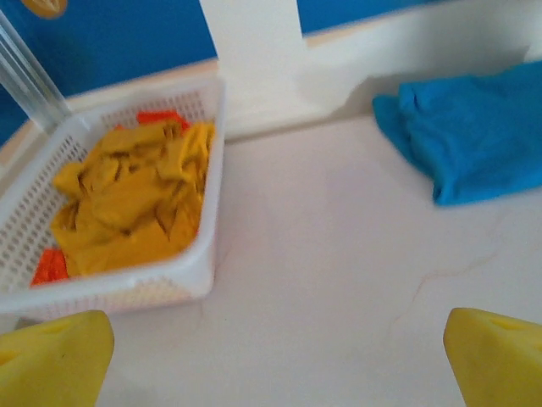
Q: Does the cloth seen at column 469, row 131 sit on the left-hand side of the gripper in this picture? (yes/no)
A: no
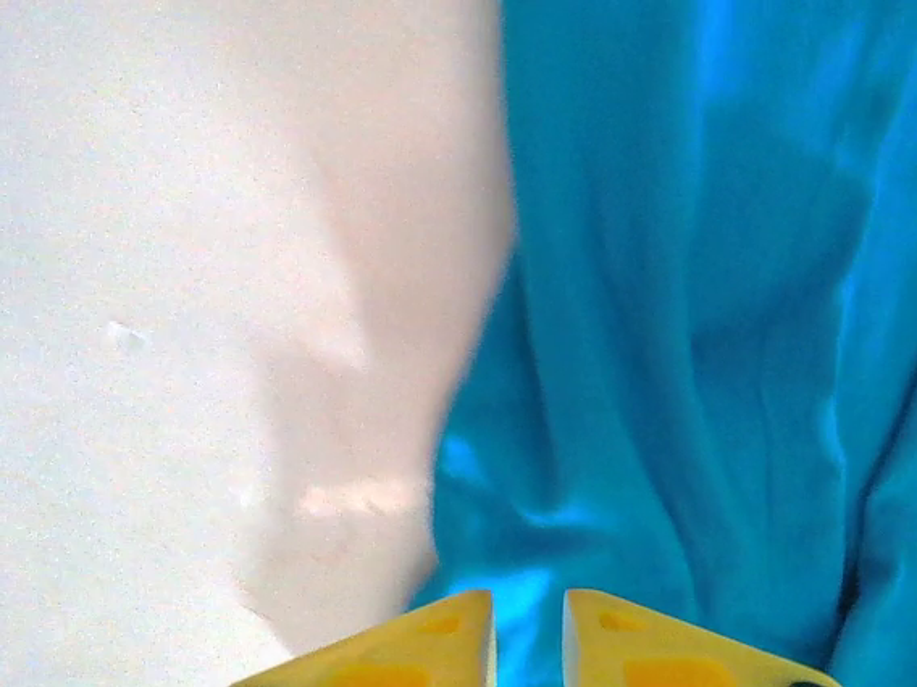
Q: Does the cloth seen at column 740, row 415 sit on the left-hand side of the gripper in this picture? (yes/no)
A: no
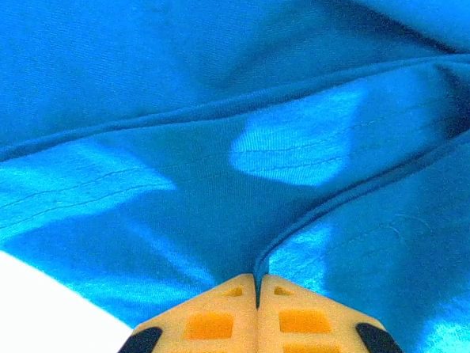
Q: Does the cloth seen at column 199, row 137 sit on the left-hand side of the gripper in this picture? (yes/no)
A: yes
